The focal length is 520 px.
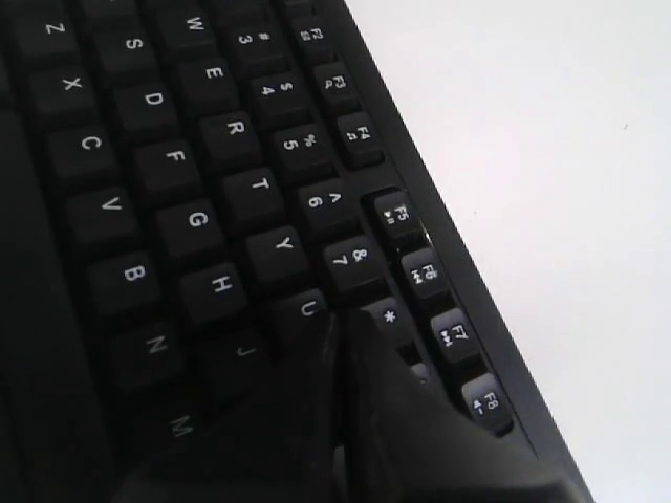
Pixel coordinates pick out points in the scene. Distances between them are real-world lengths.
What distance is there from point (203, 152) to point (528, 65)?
15.9cm

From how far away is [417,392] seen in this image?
3.15 inches

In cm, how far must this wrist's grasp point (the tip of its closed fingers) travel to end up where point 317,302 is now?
2.4

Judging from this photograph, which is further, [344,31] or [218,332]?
[344,31]

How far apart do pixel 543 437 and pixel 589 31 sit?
7.91 inches

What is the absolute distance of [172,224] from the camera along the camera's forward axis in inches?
5.33

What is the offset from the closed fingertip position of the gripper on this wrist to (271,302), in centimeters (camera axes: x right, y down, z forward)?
(-1.8, -1.5, 1.5)

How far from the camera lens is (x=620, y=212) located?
8.54 inches

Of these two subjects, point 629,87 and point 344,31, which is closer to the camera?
point 344,31

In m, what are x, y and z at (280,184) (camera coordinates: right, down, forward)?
(-0.016, -0.014, 0.151)

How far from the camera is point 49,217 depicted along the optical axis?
130 mm

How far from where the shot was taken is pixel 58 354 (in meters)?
0.119

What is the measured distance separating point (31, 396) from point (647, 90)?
0.277 metres

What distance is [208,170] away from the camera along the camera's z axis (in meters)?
0.145

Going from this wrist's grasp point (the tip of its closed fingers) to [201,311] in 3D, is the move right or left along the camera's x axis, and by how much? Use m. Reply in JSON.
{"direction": "left", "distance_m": 0.035}

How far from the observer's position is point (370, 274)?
14.5 cm

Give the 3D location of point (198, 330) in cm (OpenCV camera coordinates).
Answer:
(-3.4, 2.5, 12.8)

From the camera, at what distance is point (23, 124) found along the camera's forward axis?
0.449 ft

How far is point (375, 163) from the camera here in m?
0.163

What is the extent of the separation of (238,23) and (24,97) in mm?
66

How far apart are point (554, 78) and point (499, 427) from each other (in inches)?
6.42

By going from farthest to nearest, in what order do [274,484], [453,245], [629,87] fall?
[629,87]
[453,245]
[274,484]

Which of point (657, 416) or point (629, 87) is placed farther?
point (629, 87)

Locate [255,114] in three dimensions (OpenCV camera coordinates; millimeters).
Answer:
(-24, -35, 156)

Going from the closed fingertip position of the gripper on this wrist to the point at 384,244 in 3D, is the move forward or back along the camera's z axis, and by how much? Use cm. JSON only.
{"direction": "forward", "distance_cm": 3.1}

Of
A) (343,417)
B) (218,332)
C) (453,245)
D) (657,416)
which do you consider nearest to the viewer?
(343,417)
